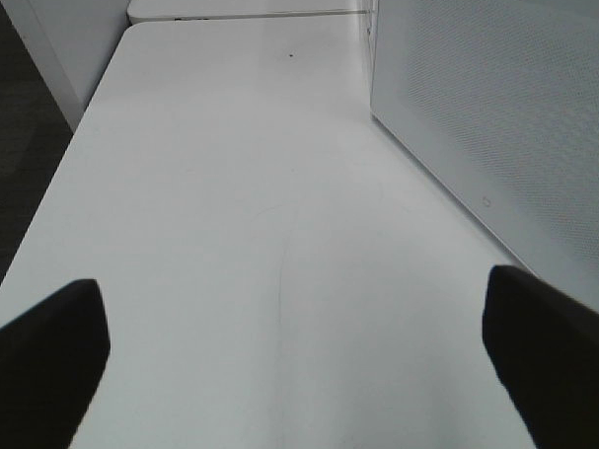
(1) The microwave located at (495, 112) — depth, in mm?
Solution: Its depth is about 357 millimetres.
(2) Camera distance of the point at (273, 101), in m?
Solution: 0.57 metres, roughly.
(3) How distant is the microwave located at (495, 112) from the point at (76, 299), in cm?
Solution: I'd say 33 centimetres.
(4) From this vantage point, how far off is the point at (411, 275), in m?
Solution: Around 0.41 metres.
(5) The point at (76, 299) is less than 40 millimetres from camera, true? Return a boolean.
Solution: False
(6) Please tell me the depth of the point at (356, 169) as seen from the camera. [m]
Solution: 0.49 metres.
